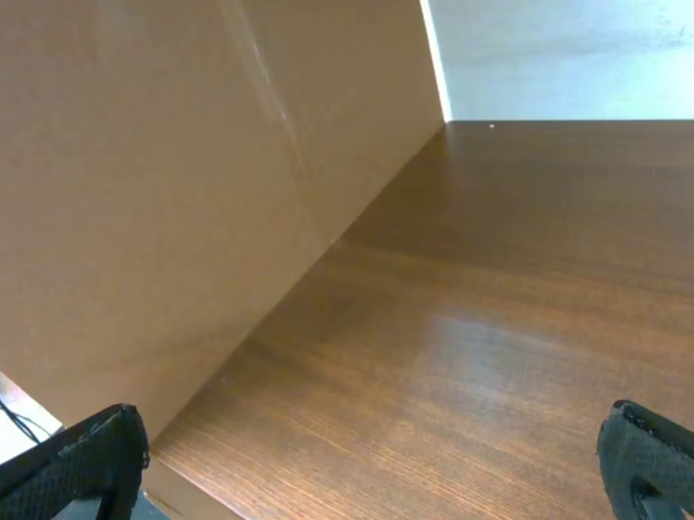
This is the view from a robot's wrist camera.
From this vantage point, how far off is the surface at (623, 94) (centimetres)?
approx. 75.2 centimetres
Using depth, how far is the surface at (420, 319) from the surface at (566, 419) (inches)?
approx. 7.9 inches
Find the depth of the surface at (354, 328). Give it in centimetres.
approx. 58.2 centimetres
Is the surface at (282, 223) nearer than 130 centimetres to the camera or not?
yes
